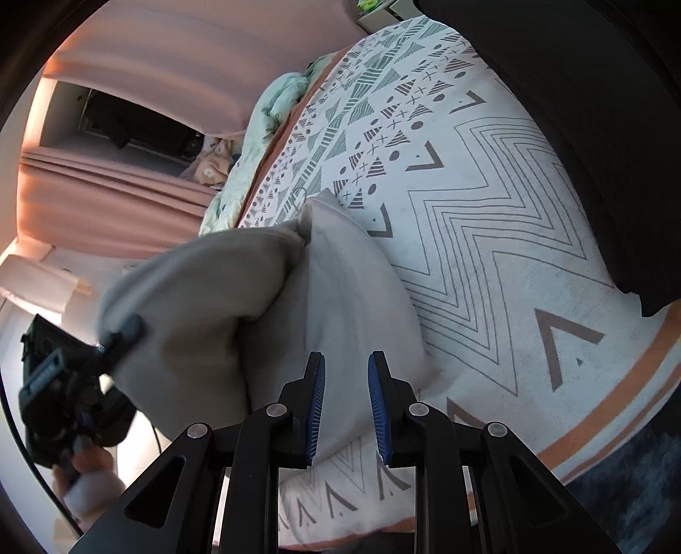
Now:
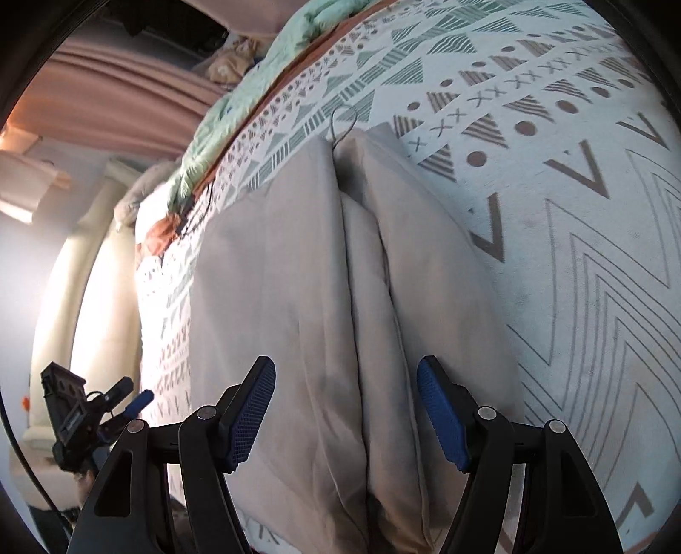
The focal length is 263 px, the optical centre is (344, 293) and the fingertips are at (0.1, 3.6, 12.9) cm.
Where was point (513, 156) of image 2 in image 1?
[389, 177]
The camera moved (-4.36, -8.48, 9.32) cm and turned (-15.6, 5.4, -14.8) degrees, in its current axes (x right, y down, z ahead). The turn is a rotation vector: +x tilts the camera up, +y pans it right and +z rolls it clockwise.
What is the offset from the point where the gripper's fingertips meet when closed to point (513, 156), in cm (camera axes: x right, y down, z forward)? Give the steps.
Match in image 1: (389, 177)
Lens distortion: too large to triangulate
Estimated depth ≈ 12.5 cm
Right of the camera ≈ 10.8 cm
Down from the camera ≈ -8.7 cm
From the fingertips = (right, down, depth) - fingertips = (10.8, -8.7, 12.5) - (0.1, 3.6, 12.9) = (10.7, -12.3, -0.4) cm
Between the fingers? no
